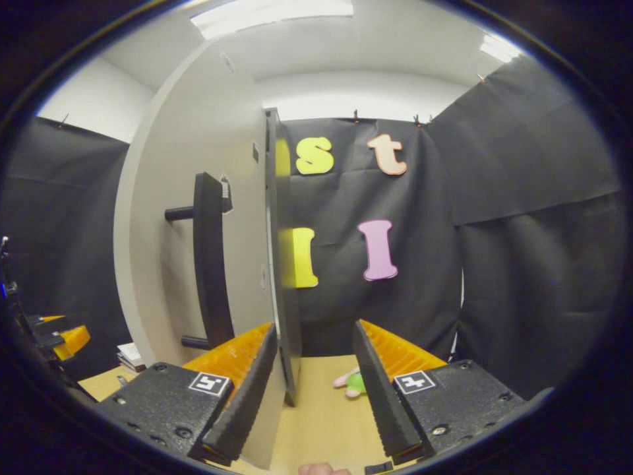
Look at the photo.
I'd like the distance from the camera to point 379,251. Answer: 95.3 cm
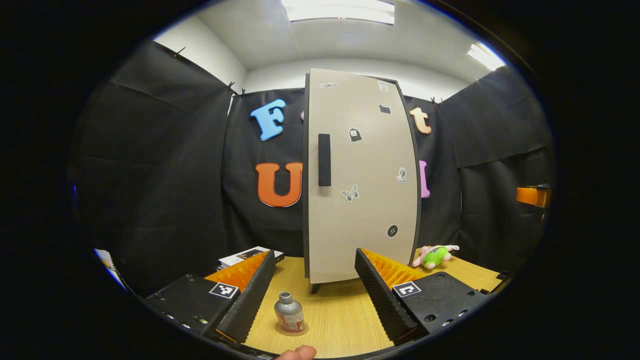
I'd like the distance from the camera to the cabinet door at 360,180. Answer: 40.4 cm
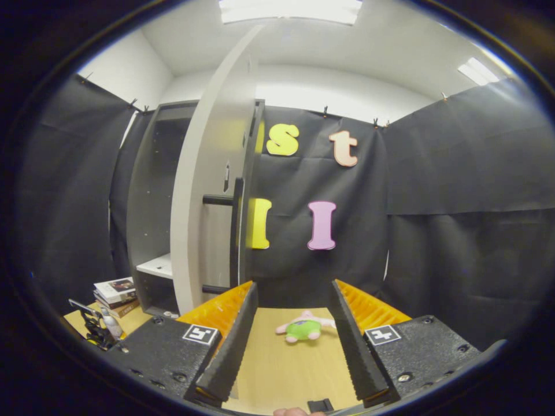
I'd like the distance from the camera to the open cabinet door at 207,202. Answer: 16.5 cm
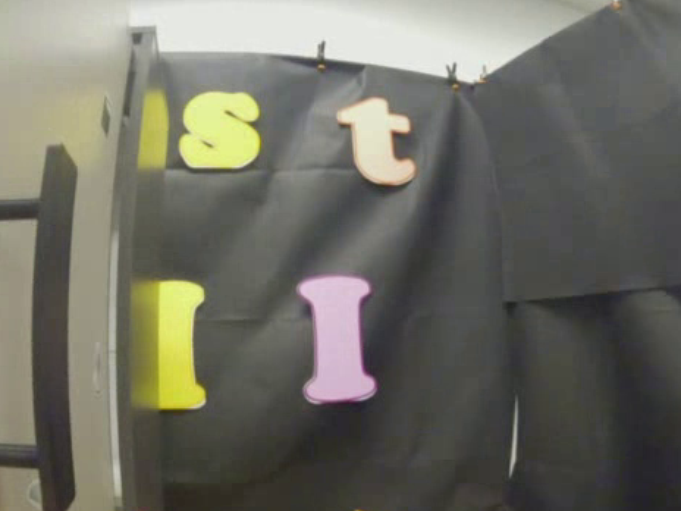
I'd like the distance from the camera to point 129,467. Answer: 40.3 cm
